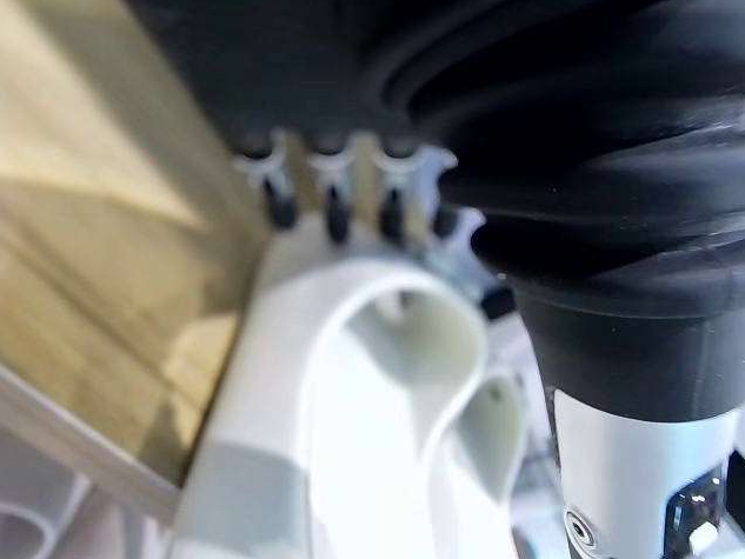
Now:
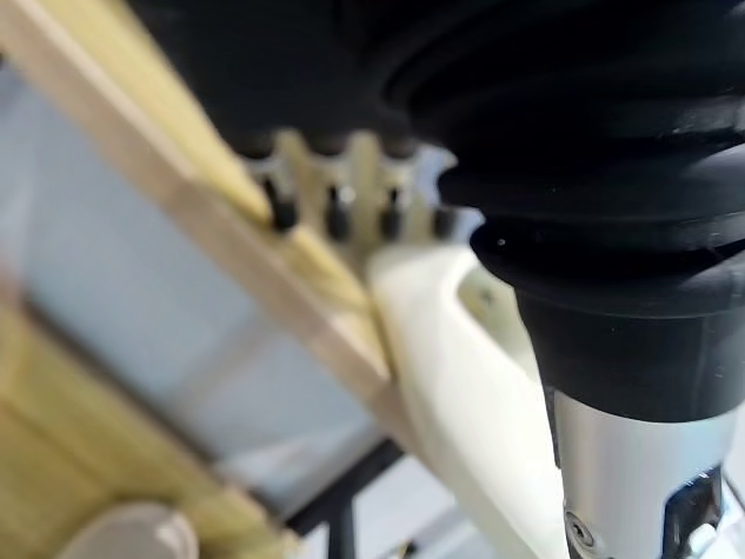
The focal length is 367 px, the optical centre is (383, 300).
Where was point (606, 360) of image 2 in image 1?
on the gripper
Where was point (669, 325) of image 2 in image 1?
on the gripper
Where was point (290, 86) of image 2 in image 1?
on the gripper
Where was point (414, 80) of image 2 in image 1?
on the gripper
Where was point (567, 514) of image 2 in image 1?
on the gripper
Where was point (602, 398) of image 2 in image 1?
on the gripper
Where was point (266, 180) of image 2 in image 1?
on the gripper
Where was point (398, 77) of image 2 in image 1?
on the gripper
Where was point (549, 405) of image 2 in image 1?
on the gripper
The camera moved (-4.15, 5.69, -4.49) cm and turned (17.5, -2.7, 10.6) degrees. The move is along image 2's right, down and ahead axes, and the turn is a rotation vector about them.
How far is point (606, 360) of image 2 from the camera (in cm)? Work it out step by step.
Match in image 1: it moves with the camera, so can't triangulate
Depth by eye: about 7.1 cm
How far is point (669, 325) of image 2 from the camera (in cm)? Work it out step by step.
Match in image 1: it moves with the camera, so can't triangulate
Depth by eye: about 6.2 cm
